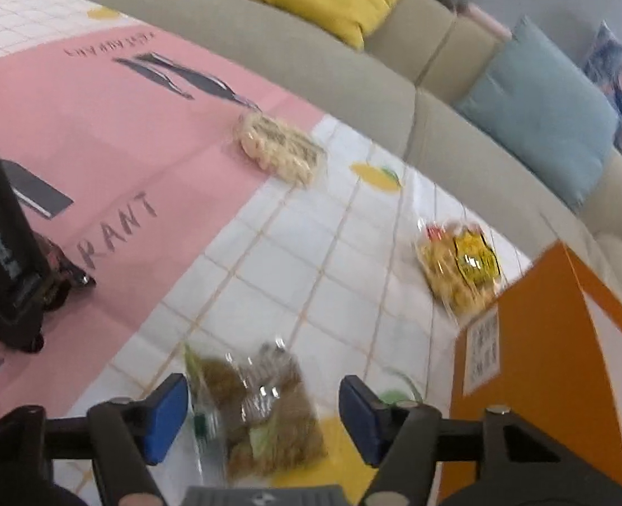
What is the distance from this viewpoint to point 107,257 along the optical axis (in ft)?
0.657

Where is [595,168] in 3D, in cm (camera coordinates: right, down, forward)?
(80.5, -25.0, 96.1)

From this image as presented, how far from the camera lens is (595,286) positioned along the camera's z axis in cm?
25.0

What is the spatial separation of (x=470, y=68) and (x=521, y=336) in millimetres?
1060

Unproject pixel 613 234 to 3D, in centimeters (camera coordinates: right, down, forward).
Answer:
(101.3, -8.1, 112.5)

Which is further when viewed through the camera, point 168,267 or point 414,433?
point 168,267

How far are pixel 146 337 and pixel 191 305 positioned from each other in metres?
0.032

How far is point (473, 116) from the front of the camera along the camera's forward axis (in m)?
0.995

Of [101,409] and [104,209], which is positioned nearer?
[101,409]

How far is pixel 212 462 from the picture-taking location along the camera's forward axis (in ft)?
0.470

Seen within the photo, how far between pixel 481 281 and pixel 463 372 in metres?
0.100

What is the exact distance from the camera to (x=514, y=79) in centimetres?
95.3

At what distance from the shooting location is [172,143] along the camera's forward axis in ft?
0.995

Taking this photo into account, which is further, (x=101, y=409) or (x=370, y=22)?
(x=370, y=22)

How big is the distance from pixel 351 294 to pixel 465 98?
931 mm

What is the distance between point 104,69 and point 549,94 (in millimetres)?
1069

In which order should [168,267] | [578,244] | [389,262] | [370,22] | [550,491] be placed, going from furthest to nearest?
[370,22]
[578,244]
[389,262]
[168,267]
[550,491]

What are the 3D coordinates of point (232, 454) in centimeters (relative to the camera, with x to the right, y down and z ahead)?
(-2.7, 7.2, 13.6)

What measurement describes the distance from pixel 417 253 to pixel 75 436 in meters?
0.308

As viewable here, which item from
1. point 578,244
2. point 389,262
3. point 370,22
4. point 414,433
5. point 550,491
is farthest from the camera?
point 370,22

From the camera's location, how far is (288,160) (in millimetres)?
328

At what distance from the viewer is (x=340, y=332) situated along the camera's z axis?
9.82 inches

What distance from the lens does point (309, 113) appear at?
48.5cm
